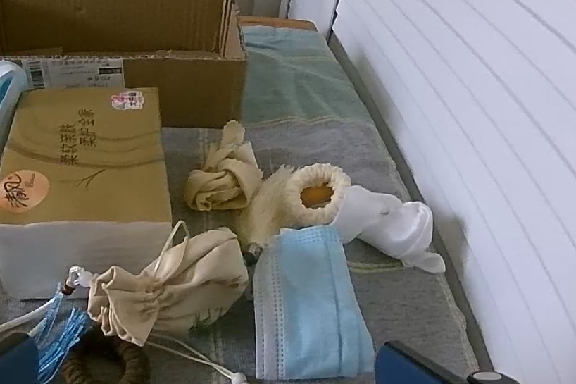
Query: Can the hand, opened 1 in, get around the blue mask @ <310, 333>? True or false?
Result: False
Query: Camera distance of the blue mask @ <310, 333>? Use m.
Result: Around 0.250 m
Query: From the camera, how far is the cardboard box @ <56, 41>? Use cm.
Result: Around 47.4 cm
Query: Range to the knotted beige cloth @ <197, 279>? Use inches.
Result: Around 9.3 in
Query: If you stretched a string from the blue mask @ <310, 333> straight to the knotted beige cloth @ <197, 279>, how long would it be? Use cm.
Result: Around 6.3 cm
